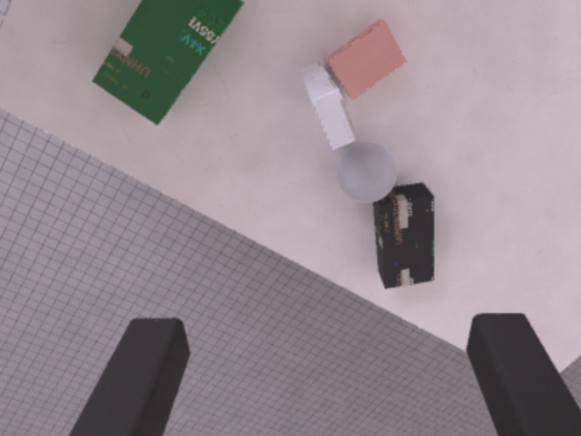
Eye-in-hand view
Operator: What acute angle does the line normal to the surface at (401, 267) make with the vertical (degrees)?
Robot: 0
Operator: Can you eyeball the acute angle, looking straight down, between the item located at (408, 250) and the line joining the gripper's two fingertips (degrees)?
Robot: 84
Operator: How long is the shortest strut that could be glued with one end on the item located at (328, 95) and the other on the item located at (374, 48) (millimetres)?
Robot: 5
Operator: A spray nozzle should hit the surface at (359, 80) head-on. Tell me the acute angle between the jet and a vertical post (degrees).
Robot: 0
